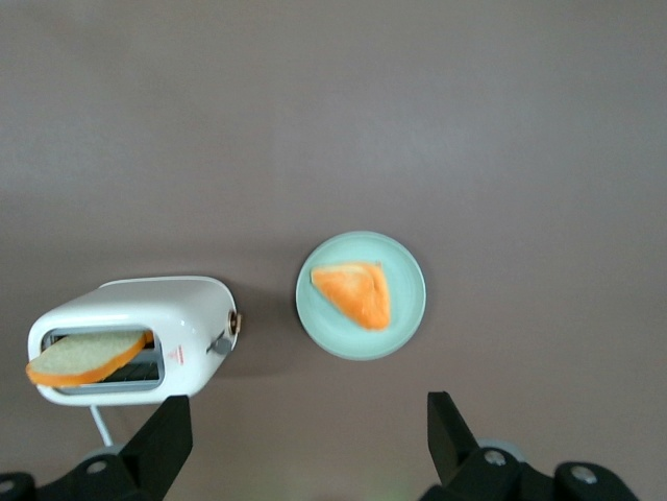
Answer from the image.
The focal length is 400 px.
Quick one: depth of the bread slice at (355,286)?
Around 0.610 m
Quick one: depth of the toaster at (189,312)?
Around 0.503 m
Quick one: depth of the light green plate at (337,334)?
Around 0.657 m
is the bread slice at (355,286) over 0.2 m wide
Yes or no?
No
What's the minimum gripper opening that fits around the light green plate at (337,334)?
Around 0.205 m
